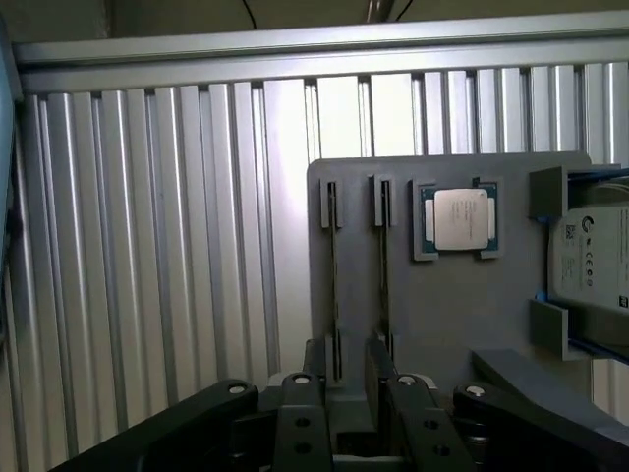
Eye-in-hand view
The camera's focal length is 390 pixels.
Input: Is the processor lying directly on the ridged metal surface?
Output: No, it's in a grey holder
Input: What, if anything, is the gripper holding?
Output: Nothing that can be seen
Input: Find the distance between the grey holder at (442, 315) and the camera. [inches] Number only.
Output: 11.2
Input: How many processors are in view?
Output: One
